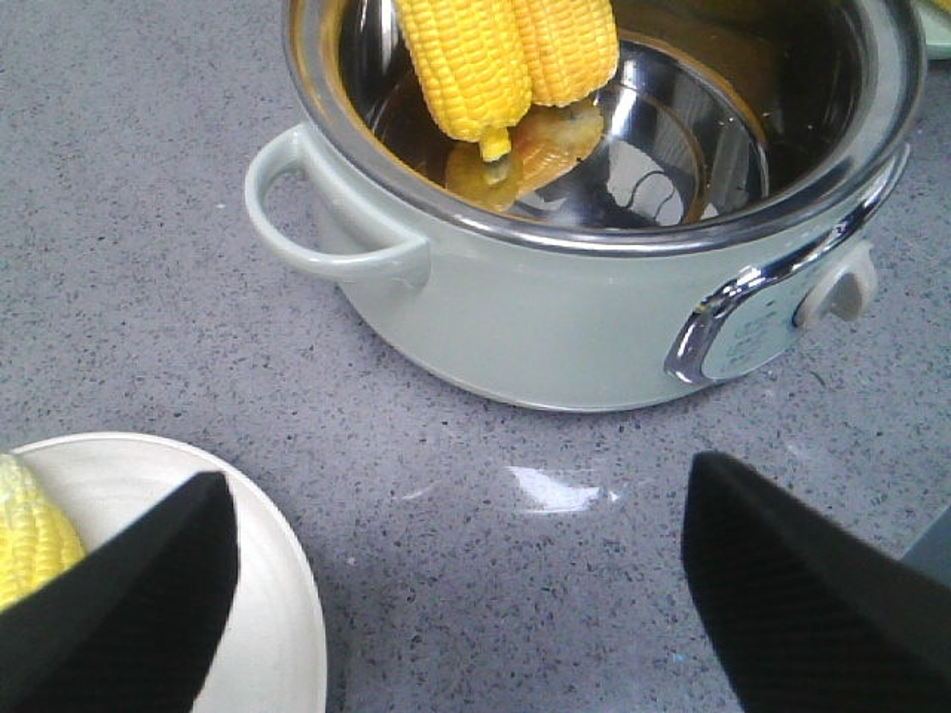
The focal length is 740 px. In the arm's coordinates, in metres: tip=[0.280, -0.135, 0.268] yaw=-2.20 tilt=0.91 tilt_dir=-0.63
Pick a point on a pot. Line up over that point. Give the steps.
Pot: pixel (651, 275)
Spot straight below the gripper: (451, 657)
Gap right in the image ≈ 0.062 m
Gap up in the image ≈ 0.097 m
Image right, in the arm's axes = (cos(yaw), sin(yaw)) = (cos(-2.20), sin(-2.20)) = (-0.589, -0.808)
Image up, in the arm's axes = (-sin(yaw), cos(yaw)) = (0.808, -0.589)
Move = gap right * image right + gap up * image up = 0.062 * (-0.589, -0.808) + 0.097 * (0.808, -0.589) = (0.042, -0.107) m
New position = tip + move = (0.280, -0.135) + (0.042, -0.107) = (0.322, -0.242) m
Distance to move = sqrt(0.042^2 + (-0.107)^2) = 0.115 m
Lined up before moving (within 0.02 m)? 0.115 >= 0.02, so no
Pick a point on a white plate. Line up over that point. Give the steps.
White plate: pixel (104, 479)
Spot straight below the gripper: (451, 657)
Gap right in the image ≈ -0.144 m
Gap up in the image ≈ 0.067 m
Image right, in the arm's axes = (cos(yaw), sin(yaw)) = (cos(-2.20), sin(-2.20)) = (-0.589, -0.808)
Image up, in the arm's axes = (-sin(yaw), cos(yaw)) = (0.808, -0.589)
Move = gap right * image right + gap up * image up = -0.144 * (-0.589, -0.808) + 0.067 * (0.808, -0.589) = (0.139, 0.077) m
New position = tip + move = (0.280, -0.135) + (0.139, 0.077) = (0.419, -0.058) m
Distance to move = sqrt(0.139^2 + 0.077^2) = 0.159 m
Lined up before moving (within 0.02 m)? 0.159 >= 0.02, so no
